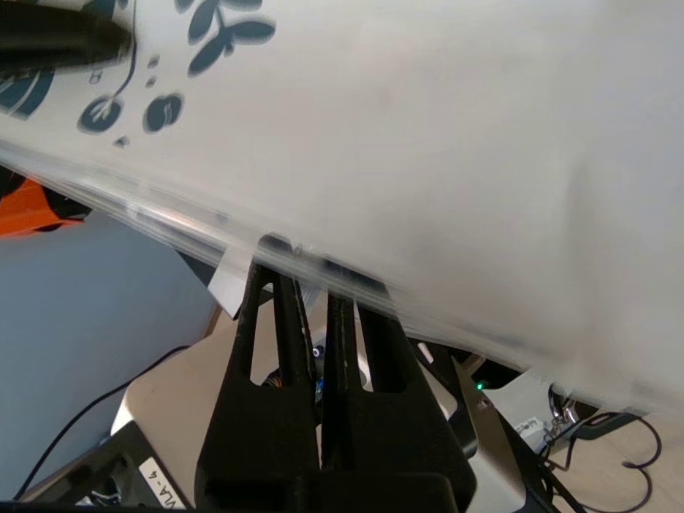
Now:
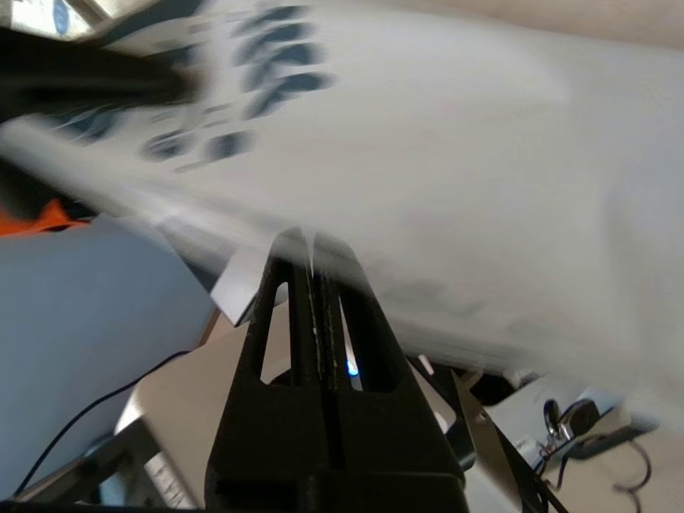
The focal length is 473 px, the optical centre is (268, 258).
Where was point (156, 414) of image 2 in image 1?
[145, 418]
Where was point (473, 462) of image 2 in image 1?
[476, 450]
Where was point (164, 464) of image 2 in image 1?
[158, 466]
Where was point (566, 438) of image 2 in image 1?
[572, 422]
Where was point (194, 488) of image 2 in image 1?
[185, 489]
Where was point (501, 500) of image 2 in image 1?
[504, 487]
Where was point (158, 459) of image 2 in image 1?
[152, 461]
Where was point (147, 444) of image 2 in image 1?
[141, 447]
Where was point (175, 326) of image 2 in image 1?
[179, 318]
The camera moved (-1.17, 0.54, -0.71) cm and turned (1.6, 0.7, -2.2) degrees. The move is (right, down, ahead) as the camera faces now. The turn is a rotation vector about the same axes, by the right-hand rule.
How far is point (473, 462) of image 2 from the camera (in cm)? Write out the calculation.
In image 1: (476, 450)
Lens distortion: small
Corrected for the turn = (476, 450) rotated by (-1.6, -0.7, 2.2) degrees = (464, 472)
Disparity in y = 472 - 462 = 10 px
Pixels from centre = 472 - 258 = 214 px
Depth = (focal length · move down - pixels from centre · move ahead) / disparity = (473 · 0.54 - 214 · (-0.71)) / 10 = (255.42 - (-151.94)) / 10 = 407.36 / 10 = 40.7 cm
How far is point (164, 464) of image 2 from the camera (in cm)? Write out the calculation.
In image 1: (158, 466)
Lens distortion: small
Corrected for the turn = (158, 466) rotated by (-1.6, -0.7, 2.2) degrees = (142, 478)
Disparity in x = 142 - 164 = -22 px
Pixels from centre = 142 - 268 = -126 px
Depth = (focal length · move right - pixels from centre · move ahead) / disparity = (473 · (-1.17) - (-126) · (-0.71)) / (-22) = (-553.41 - 89.46) / (-22) = -642.87 / (-22) = 29.2 cm
